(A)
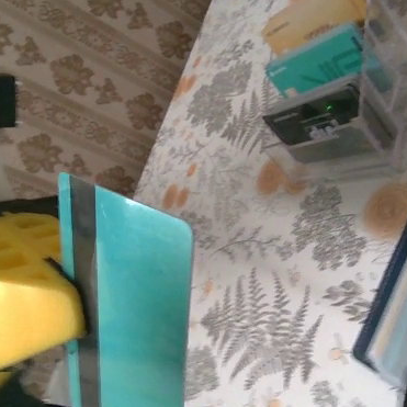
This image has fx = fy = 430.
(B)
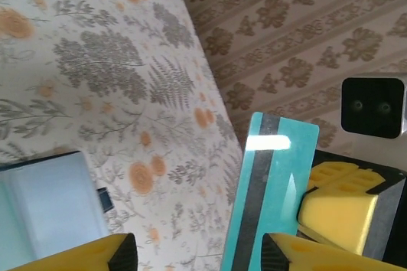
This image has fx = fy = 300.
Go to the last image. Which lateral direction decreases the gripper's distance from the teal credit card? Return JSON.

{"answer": "right"}

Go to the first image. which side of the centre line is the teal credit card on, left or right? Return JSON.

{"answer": "left"}

